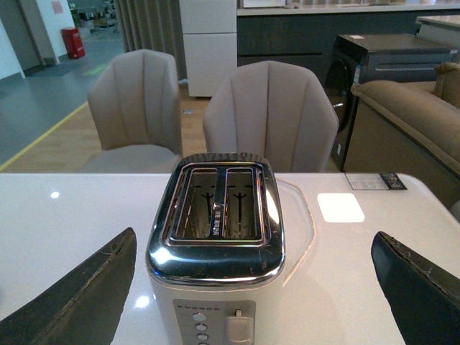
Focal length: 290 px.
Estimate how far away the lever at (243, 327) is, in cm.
31.1
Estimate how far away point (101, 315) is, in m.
0.077
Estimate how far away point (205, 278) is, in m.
0.272
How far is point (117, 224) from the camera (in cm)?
61.5
